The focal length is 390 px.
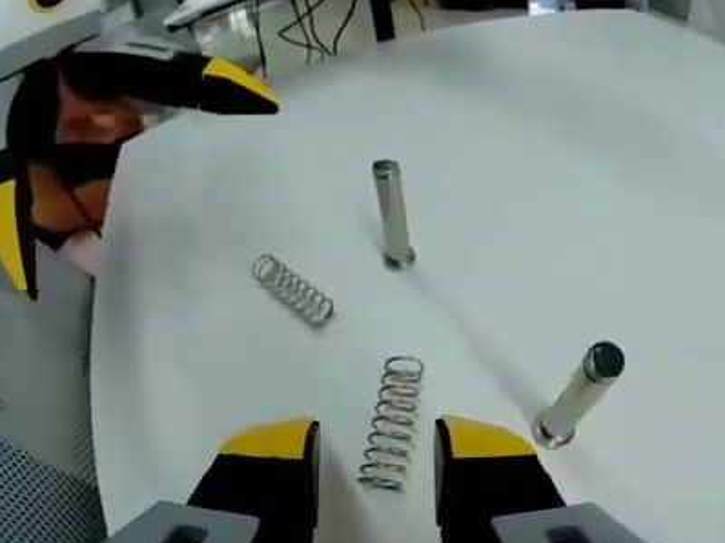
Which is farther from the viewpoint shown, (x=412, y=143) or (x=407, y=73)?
(x=407, y=73)

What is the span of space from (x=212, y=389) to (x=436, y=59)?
1.465 feet

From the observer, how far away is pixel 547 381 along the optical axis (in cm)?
14.1

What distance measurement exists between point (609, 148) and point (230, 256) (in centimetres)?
28.5

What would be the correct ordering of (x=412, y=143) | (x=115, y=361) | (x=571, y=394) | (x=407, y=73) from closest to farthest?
(x=571, y=394) → (x=115, y=361) → (x=412, y=143) → (x=407, y=73)

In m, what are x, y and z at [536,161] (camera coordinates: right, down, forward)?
(0.123, -0.076, 0.244)

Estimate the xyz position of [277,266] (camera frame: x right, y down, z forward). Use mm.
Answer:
(-46, -2, 206)

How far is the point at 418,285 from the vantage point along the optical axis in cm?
18.8

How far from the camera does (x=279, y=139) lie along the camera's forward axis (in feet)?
1.074

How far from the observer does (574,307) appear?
0.532ft

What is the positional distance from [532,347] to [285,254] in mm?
142

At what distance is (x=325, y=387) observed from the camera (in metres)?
0.158

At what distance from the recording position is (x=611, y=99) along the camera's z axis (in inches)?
11.88

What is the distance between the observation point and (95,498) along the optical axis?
5.44 inches

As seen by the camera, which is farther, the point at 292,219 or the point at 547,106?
the point at 547,106

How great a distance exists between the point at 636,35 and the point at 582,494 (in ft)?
2.609

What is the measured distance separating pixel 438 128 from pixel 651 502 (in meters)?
0.289

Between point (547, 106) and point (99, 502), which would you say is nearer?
point (99, 502)

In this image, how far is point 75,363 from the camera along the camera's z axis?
7.32 inches

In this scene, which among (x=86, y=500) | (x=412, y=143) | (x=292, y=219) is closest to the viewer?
(x=86, y=500)

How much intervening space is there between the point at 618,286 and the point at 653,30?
0.829 metres

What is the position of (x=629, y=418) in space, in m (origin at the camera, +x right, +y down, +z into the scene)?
(0.107, 0.061, 0.120)

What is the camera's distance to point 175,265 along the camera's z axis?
0.758ft
